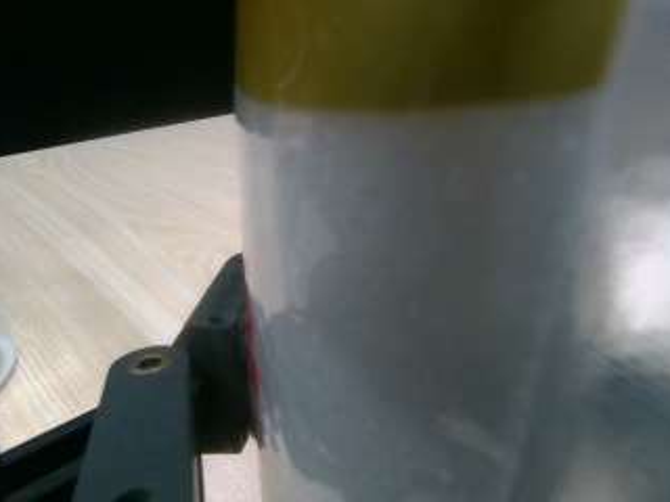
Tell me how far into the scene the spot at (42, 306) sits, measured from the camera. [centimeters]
Close to 24.3 cm.

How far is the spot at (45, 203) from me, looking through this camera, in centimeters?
The camera is 37.3 cm from the spot at (45, 203).

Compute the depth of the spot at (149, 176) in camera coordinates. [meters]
That's 0.424 m.

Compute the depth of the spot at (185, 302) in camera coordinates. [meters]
The camera is 0.242 m from the spot at (185, 302).

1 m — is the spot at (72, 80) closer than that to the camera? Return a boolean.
true

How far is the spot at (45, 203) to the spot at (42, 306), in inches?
It comes to 6.6 in.

